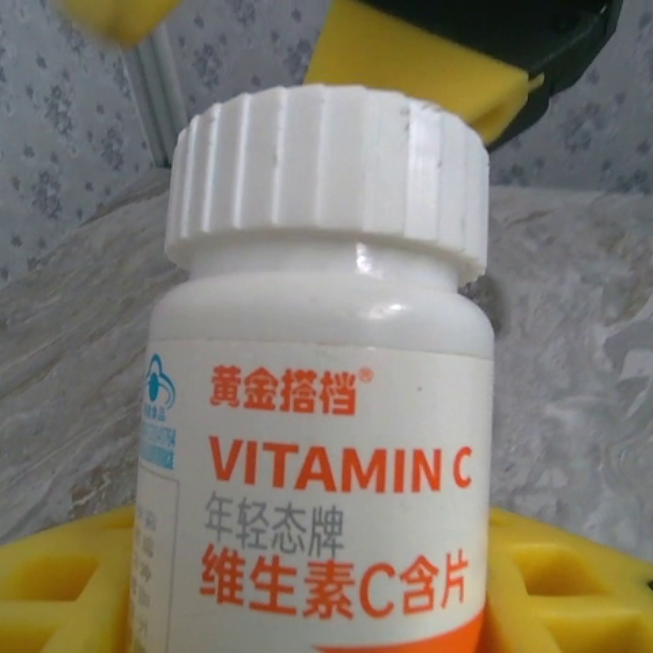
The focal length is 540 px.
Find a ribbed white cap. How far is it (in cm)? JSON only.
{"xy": [343, 159], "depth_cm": 5.3}
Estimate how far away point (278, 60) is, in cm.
58.6
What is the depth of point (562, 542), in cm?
7.2
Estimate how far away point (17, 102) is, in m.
0.49
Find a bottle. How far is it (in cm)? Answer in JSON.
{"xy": [313, 490], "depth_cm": 4.8}
